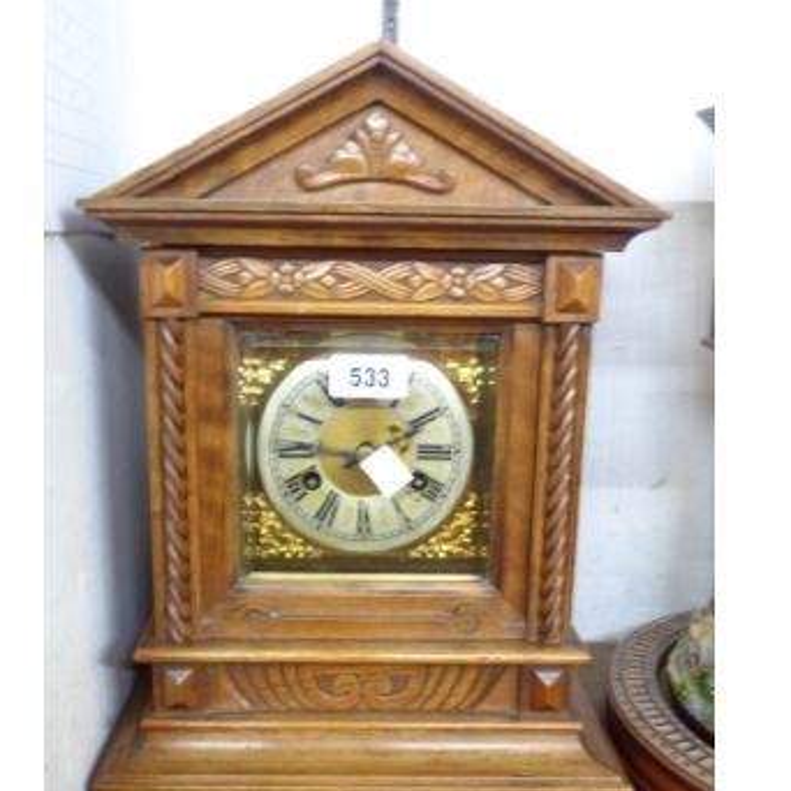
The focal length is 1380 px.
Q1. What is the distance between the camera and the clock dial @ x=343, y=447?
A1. 31.4 in

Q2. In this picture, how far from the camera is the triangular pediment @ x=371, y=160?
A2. 29.5 in

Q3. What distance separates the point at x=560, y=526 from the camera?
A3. 31.2 in

